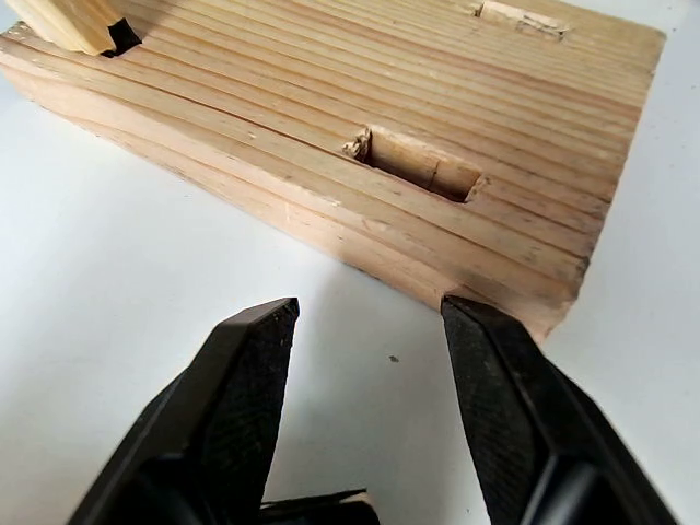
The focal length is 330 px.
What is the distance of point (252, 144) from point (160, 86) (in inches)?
1.96

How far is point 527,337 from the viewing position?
0.067 meters

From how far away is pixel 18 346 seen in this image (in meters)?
0.111

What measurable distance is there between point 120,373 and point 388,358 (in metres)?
0.086

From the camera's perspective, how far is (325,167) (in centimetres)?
10.2

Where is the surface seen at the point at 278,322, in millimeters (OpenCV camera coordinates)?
(-20, 10, 83)

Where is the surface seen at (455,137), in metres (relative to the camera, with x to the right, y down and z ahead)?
(0.031, -0.047, 0.107)

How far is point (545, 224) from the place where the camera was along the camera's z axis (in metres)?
0.090

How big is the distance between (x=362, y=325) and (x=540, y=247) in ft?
0.190

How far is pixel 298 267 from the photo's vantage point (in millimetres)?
124

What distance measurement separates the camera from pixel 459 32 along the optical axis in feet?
0.441

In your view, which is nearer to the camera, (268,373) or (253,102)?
(268,373)

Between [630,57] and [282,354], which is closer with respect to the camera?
[282,354]

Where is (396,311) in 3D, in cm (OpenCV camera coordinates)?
(1.3, 1.0, 11.5)

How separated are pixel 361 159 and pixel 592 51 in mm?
102

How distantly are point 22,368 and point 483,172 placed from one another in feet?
0.528

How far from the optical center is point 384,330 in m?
0.111

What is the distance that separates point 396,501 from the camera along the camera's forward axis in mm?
86

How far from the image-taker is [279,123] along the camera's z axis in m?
0.112

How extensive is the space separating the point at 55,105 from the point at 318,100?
0.449 feet

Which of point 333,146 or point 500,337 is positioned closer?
point 500,337
